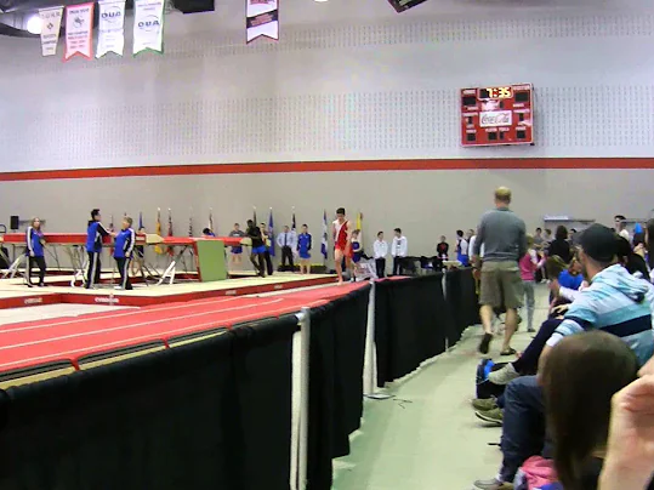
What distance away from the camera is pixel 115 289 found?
35.0 ft

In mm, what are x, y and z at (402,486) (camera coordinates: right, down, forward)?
(415, 1340, 3371)

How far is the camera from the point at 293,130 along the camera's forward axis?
19.9 metres

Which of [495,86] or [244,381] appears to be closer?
[244,381]

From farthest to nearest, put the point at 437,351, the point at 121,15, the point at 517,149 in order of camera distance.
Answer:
the point at 517,149
the point at 121,15
the point at 437,351

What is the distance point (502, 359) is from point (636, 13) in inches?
630

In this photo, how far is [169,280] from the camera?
13.4m

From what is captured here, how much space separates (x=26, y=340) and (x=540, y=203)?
17.5m

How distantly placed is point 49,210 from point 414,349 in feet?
63.2

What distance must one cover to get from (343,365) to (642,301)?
1.67 m

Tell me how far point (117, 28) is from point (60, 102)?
7598mm

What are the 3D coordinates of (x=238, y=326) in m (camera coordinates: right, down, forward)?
(-0.32, 0.30, 2.20)

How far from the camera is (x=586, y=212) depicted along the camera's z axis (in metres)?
18.2

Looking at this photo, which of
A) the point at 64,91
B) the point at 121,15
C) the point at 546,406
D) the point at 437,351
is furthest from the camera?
the point at 64,91

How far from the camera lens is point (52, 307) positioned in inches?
358

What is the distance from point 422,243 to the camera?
19.2 meters

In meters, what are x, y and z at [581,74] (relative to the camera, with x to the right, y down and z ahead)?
(7.60, -5.09, 18.43)

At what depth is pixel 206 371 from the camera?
6.05ft

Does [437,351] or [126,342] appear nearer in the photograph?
[126,342]

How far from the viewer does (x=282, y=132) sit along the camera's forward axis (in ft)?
65.6

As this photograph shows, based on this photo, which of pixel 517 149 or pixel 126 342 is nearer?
pixel 126 342

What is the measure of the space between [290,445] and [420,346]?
406 cm

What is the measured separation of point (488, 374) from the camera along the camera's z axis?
478 centimetres
